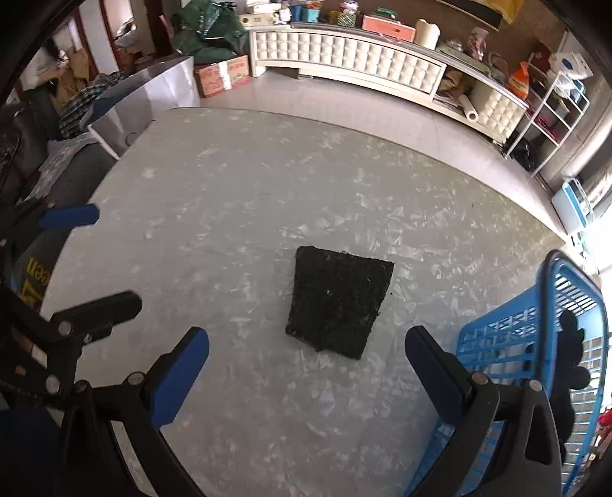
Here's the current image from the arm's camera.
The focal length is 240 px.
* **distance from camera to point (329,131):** 275 millimetres.
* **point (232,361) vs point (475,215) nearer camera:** Point (232,361).
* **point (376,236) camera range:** 217 millimetres.
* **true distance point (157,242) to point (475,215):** 369 millimetres.
